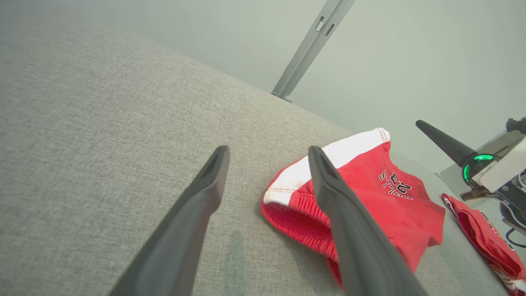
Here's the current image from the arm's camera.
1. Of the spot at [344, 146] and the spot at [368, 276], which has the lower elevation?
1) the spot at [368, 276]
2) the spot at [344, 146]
2)
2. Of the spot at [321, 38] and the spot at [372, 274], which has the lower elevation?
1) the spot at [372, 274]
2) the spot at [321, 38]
2)
